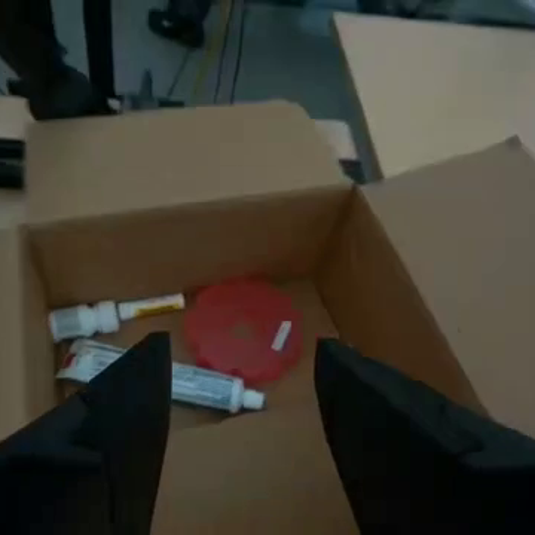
Left/right offset of the white tube near x=207, y=388 with respect to the end effector? Answer in a sentence.
The sideways correction needed to align the end effector with the white tube near x=207, y=388 is 0.4 centimeters left.
left or right to line up w/ the small white bottle near x=75, y=321? Answer in a sentence.
The small white bottle near x=75, y=321 lies to the gripper's left.
Is the red round disc within a radius of 50 centimeters around the gripper fingertips? Write 1 for yes and 0 for no.
1
After going 17 centimeters forward, am I still short of the white tube near x=207, y=388? Write 1 for yes and 0 for no.
1
How far up or down in the gripper frame must the TCP shift to be aligned with the white tube near x=207, y=388? Answer in a sentence.
The gripper's vertical error to the white tube near x=207, y=388, expressed in its own frame, is 21.2 centimeters down.
Find the depth of the small white bottle near x=75, y=321. Answer in a sentence.
Measured from the camera, the small white bottle near x=75, y=321 is 50.1 centimeters away.
